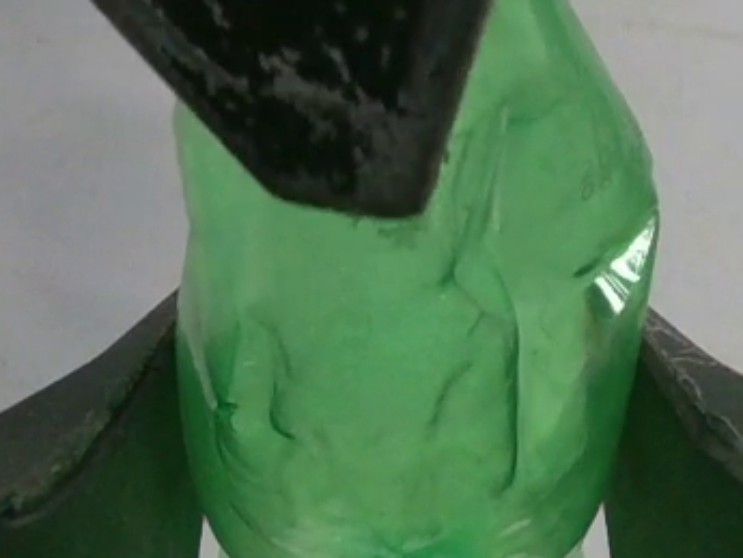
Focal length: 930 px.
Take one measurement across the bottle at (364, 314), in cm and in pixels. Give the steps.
True span ≈ 5.0 cm
Endpoints: (178, 318), (646, 310)
Span in pixels = √((646 − 178)² + (318 − 310)²) = 468 px
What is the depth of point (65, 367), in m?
0.399
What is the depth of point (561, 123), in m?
0.084
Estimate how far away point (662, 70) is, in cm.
31.9
